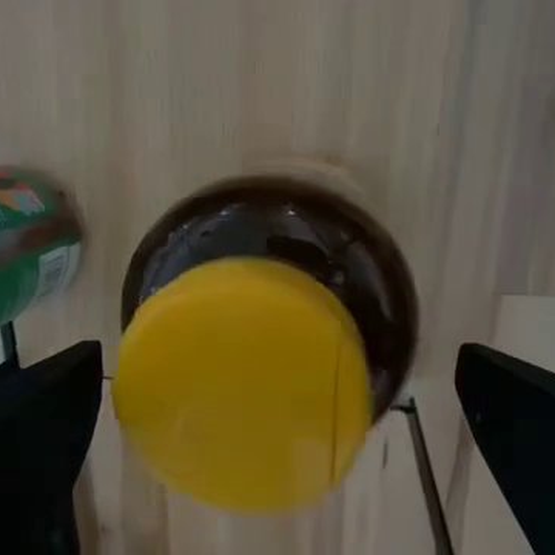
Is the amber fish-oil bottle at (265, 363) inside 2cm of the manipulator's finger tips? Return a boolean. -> False
